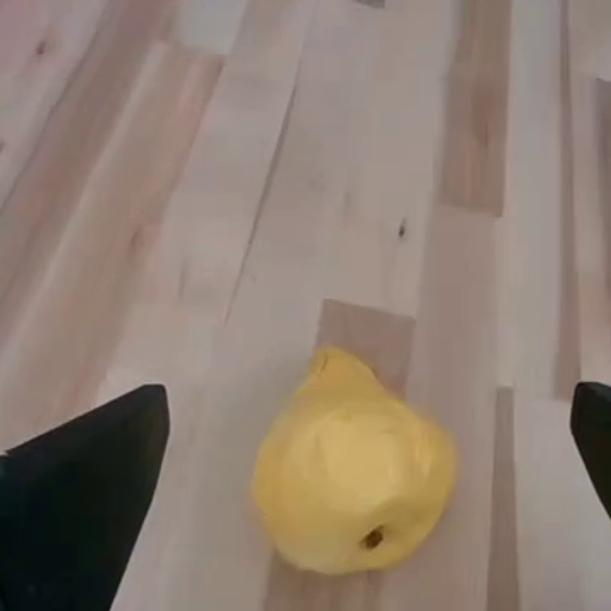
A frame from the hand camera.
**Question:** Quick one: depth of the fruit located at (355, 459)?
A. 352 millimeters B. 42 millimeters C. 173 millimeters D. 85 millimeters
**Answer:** C.

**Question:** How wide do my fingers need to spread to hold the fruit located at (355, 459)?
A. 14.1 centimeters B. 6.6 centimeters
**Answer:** B.

